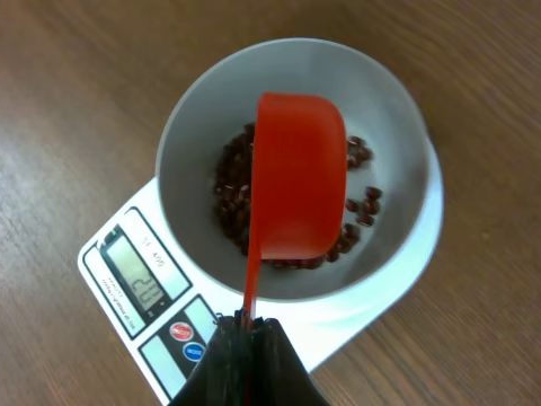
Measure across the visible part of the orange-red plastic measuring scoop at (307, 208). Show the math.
Physical size ≈ 2.7 cm
Endpoints: (252, 205), (342, 211)
Size in pixels = √((342 - 252)² + (211 - 205)²) = 90 px
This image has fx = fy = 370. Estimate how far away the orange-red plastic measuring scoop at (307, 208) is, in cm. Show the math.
Distance = focal length · physical size / size in pixels = 370 · 2.7 / 90 = 11.1 cm
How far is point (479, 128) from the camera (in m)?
0.230
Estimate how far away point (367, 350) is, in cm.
21.6
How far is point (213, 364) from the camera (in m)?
0.067
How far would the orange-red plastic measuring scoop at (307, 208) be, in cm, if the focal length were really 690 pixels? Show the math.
Distance = focal length · physical size / size in pixels = 690 · 2.7 / 90 = 20.7 cm
